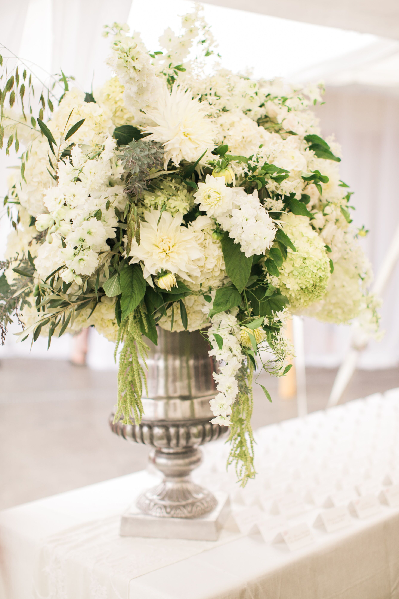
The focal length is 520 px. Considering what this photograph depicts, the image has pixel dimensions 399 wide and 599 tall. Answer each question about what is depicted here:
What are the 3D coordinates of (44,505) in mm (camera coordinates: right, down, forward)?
(-364, 483, 1225)

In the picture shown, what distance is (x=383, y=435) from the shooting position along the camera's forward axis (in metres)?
1.58

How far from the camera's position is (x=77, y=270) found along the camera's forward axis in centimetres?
78

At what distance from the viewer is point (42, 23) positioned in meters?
1.12

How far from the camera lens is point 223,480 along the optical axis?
1.30 m

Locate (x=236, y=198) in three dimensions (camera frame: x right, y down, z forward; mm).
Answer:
(58, -160, 828)

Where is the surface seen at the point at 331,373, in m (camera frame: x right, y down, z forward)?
(1.34, 0.75, 5.29)

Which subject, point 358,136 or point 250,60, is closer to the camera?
point 250,60

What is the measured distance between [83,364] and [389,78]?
4.57m

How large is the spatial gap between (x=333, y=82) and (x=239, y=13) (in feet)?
2.13

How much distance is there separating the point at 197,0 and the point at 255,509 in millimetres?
1232

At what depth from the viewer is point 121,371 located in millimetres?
874

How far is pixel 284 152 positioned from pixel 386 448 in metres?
0.96

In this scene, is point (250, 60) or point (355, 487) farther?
point (250, 60)

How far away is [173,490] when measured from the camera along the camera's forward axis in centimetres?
110

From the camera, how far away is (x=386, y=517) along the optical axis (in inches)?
43.1

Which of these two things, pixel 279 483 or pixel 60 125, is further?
pixel 279 483

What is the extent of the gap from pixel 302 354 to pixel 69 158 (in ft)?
6.30

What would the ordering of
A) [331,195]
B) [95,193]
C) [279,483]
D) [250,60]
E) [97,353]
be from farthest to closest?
[97,353] > [250,60] > [279,483] > [331,195] > [95,193]

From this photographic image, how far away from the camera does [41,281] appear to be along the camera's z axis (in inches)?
35.2

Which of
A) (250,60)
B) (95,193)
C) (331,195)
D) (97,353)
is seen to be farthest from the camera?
(97,353)

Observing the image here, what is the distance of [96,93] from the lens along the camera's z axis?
0.96 meters

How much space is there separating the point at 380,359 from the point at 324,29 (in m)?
4.17
